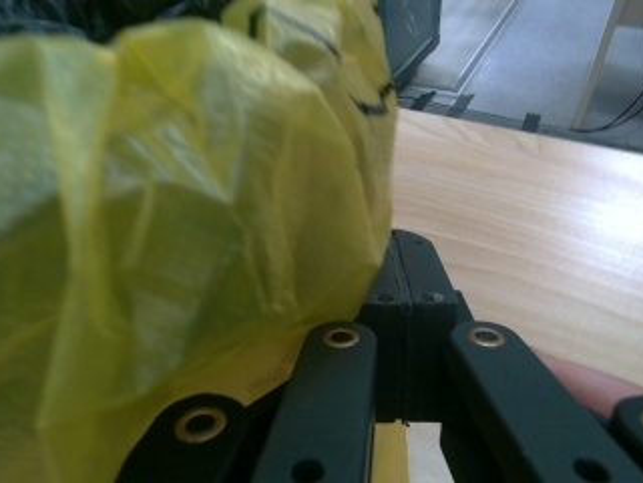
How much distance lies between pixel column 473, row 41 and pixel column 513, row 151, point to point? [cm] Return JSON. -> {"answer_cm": 183}
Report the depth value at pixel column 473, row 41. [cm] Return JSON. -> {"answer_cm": 183}
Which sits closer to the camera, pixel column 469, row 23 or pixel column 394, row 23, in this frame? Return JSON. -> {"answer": "pixel column 394, row 23"}
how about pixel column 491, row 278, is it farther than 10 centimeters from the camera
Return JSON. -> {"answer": true}
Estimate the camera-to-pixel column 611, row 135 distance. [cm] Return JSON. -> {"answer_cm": 128}
